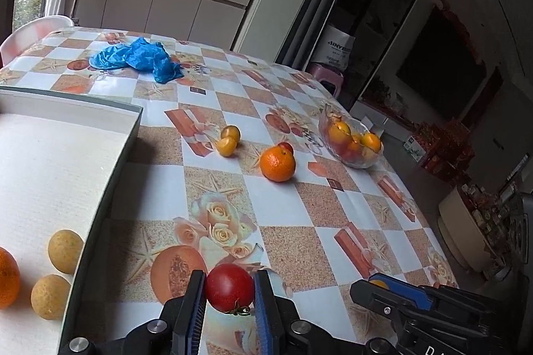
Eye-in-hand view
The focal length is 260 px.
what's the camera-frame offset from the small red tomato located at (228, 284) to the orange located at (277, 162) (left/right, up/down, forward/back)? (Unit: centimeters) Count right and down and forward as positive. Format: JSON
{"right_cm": 5.0, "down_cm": -8.3, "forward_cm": 15.2}

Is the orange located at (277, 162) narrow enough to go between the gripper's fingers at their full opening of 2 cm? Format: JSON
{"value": false}

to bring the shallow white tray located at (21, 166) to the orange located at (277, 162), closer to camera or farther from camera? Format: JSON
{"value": "farther"}

